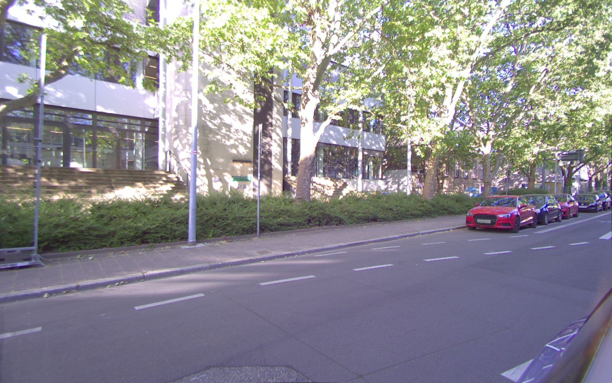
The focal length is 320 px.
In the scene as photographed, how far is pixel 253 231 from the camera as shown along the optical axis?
944cm

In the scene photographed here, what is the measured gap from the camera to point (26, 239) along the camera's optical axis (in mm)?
6195

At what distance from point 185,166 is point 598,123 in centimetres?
3286

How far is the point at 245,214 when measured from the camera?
9587 mm

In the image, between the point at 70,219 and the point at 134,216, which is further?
the point at 134,216

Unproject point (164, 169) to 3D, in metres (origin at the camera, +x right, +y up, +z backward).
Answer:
(-7.09, 0.91, -16.32)

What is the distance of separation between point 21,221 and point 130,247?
2015mm

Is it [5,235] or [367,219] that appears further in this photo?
[367,219]

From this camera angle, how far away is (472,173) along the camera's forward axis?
55.2 meters

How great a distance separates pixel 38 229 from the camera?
5.88 m

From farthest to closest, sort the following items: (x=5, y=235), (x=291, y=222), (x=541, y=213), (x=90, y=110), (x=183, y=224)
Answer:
(x=90, y=110)
(x=541, y=213)
(x=291, y=222)
(x=183, y=224)
(x=5, y=235)

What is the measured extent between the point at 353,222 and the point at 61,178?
11.8 m

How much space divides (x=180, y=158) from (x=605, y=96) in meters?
30.5

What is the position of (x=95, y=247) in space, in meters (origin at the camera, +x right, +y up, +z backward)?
(-4.53, -1.25, -6.94)

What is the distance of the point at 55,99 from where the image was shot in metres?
16.5

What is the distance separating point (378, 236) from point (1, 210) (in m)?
9.63

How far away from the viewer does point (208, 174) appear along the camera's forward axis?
1683 cm

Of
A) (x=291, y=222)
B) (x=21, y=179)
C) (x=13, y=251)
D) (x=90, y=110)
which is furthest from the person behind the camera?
(x=90, y=110)

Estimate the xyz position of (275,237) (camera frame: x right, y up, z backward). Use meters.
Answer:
(-0.77, -1.40, -9.22)

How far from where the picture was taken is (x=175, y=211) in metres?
8.74

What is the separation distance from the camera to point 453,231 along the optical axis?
1204 centimetres

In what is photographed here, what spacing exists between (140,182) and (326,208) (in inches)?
341

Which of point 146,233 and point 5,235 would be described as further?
point 146,233
